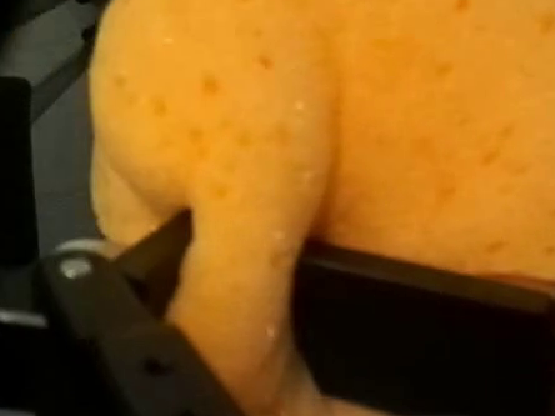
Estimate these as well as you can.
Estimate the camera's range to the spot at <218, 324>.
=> Approximately 12.5 cm.
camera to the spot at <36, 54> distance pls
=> Approximately 98.5 cm.
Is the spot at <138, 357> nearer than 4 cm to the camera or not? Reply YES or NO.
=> NO
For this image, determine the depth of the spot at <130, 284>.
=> 12.1 cm from the camera.
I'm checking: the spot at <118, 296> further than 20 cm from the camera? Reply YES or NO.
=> NO
